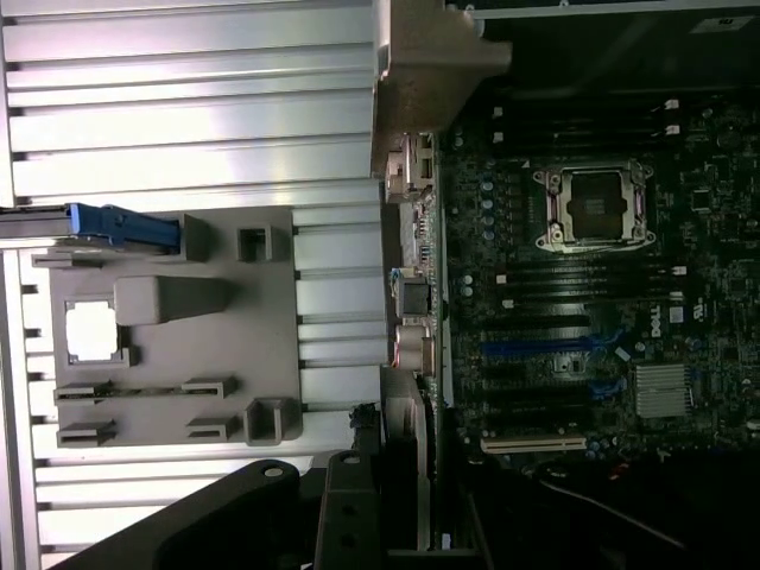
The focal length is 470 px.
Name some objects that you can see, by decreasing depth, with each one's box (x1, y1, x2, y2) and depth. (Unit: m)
1. blue black plastic component: [481, 330, 622, 356], 0.394 m
2. computer motherboard: [439, 91, 760, 460], 0.392 m
3. blue black plastic component: [68, 203, 182, 253], 0.289 m

